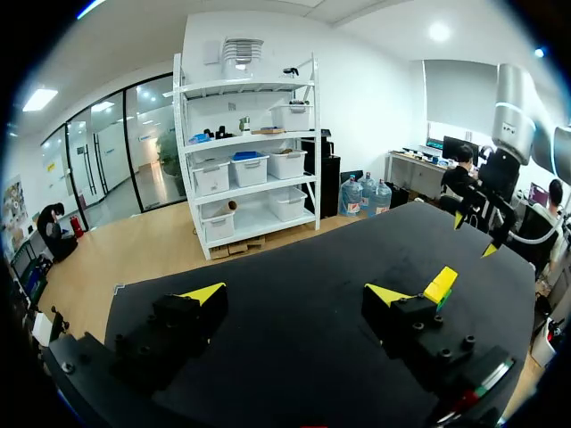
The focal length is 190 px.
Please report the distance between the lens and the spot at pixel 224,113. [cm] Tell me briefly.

It's about 148 centimetres away.

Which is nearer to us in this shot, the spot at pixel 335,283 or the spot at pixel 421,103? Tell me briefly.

The spot at pixel 335,283 sits closer.

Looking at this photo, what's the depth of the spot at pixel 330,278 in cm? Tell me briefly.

Maybe 37 centimetres.

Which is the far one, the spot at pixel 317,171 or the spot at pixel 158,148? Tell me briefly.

Looks like the spot at pixel 158,148.

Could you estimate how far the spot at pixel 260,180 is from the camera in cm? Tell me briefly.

Its depth is about 146 centimetres.

